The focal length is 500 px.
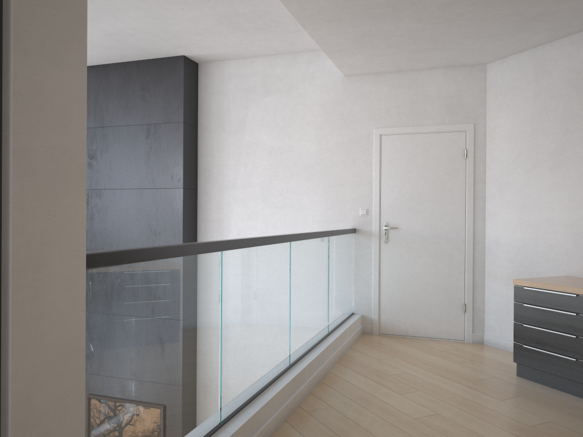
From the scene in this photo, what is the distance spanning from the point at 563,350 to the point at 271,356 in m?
2.05

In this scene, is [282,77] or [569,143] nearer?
[569,143]

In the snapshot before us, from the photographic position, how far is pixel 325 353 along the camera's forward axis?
392 cm

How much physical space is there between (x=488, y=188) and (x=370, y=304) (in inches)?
64.7

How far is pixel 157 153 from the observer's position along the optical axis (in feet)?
18.7

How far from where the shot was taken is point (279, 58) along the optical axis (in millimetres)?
5567

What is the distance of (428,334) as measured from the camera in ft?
16.6

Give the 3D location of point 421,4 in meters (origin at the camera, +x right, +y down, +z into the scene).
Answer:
(0.90, -1.49, 3.52)

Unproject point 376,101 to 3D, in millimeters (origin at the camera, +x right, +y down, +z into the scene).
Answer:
(879, -1209, 5216)

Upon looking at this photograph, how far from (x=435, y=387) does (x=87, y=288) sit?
2.82 metres

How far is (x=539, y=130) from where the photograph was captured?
14.3 ft

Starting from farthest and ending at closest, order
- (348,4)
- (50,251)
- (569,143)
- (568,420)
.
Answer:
1. (569,143)
2. (348,4)
3. (568,420)
4. (50,251)

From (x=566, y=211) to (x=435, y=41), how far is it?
1771 millimetres

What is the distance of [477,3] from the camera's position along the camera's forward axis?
3.50 metres

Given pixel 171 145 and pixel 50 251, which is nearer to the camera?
pixel 50 251

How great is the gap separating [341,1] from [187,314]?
8.04ft

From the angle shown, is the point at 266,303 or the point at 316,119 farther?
the point at 316,119

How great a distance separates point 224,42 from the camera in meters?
5.19

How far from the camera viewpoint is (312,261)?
389 centimetres

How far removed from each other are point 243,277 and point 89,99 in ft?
14.2

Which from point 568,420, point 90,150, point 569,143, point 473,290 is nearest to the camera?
point 568,420

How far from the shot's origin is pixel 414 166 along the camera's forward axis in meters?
5.09

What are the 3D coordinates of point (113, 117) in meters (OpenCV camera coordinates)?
(-2.09, -1.18, 5.91)
